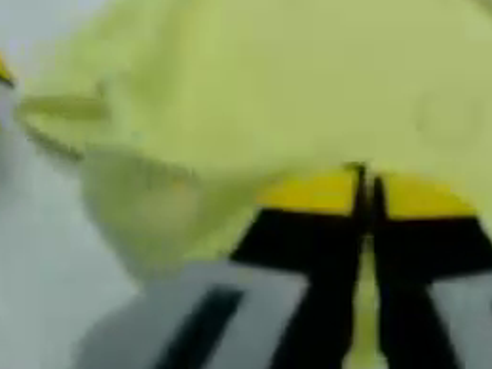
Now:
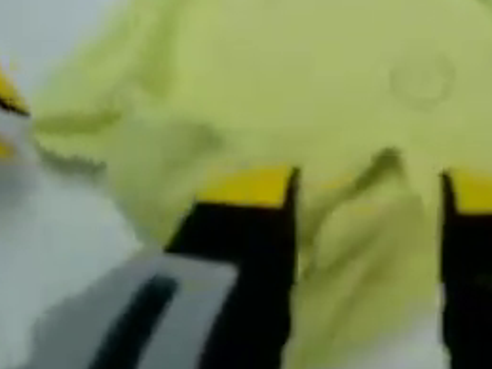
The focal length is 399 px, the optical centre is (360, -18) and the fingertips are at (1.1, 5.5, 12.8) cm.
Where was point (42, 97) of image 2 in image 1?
[31, 69]
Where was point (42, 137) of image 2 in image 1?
[27, 113]
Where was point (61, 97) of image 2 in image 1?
[52, 72]
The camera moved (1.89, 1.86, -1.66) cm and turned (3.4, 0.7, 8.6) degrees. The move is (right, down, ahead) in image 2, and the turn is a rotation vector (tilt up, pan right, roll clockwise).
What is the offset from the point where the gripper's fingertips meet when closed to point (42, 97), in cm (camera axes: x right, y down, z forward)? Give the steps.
Match in image 1: (31, 69)
Lens distortion: too large to triangulate
Estimated depth ~ 20.3 cm
Right of the camera ~ -22.1 cm
Down from the camera ~ 8.0 cm
From the fingertips = (right, down, depth) - fingertips = (-22.1, 8.0, 20.3) - (1.1, 5.5, 12.8) = (-23.2, 2.5, 7.5) cm
Would closing now pinch that exact spot? no
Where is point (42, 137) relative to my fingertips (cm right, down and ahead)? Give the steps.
Match in image 1: (27, 113)
Lens distortion: too large to triangulate
Estimated depth ~ 18.9 cm
Right of the camera ~ -21.4 cm
Down from the camera ~ 10.5 cm
From the fingertips = (right, down, depth) - fingertips = (-21.4, 10.5, 18.9) - (1.1, 5.5, 12.8) = (-22.5, 5.0, 6.1) cm
Would closing now pinch that exact spot? no
